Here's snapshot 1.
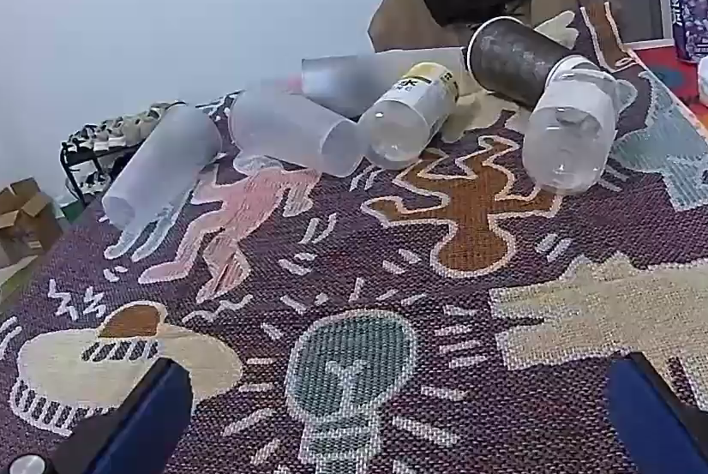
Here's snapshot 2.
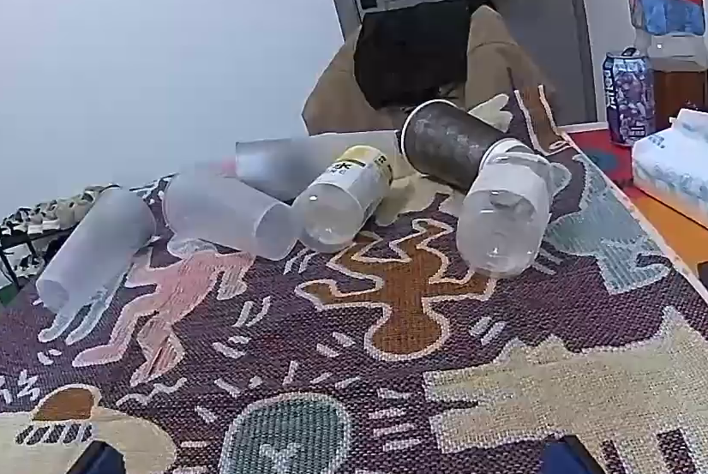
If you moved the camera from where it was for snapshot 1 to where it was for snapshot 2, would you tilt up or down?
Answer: up
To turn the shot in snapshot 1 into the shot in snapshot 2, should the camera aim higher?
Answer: yes
